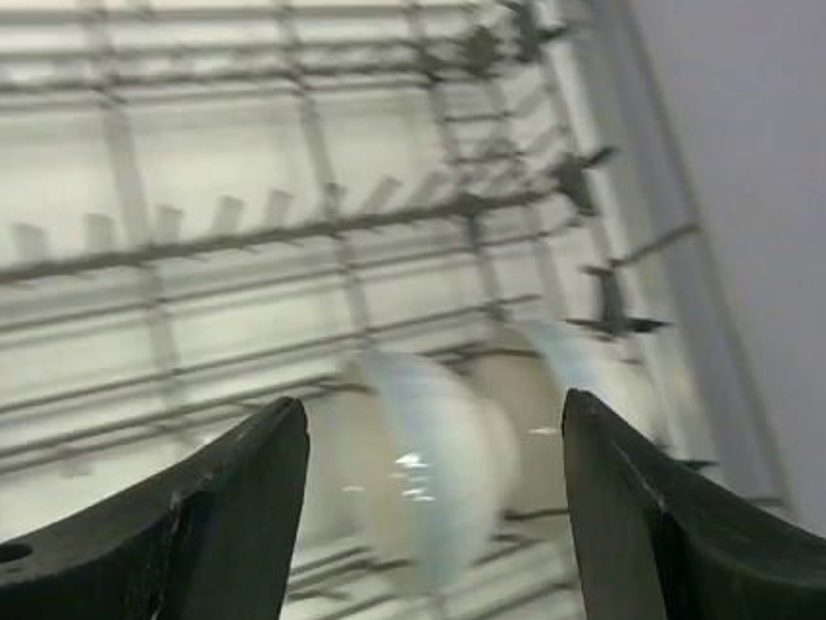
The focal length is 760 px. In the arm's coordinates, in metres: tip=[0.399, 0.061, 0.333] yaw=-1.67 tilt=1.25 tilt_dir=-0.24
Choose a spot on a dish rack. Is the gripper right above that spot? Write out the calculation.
Dish rack: pixel (228, 239)
Going straight down, the gripper lands at: (233, 524)
Error right in the image ≈ -0.019 m
Error up in the image ≈ 0.161 m
Image right, in the arm's axes = (cos(yaw), sin(yaw)) = (cos(-1.67), sin(-1.67)) = (-0.099, -0.995)
Image up, in the arm's axes = (-sin(yaw), cos(yaw)) = (0.995, -0.099)
Move = error right × image right + error up × image up = -0.019 × (-0.099, -0.995) + 0.161 × (0.995, -0.099) = (0.162, 0.003) m
Target = tip + move = (0.399, 0.061) + (0.162, 0.003) = (0.561, 0.064) m
Length of the move = √(0.162² + 0.003²) = 0.162 m
Lined up (within 0.02 m)? 0.162 ≥ 0.02, so no
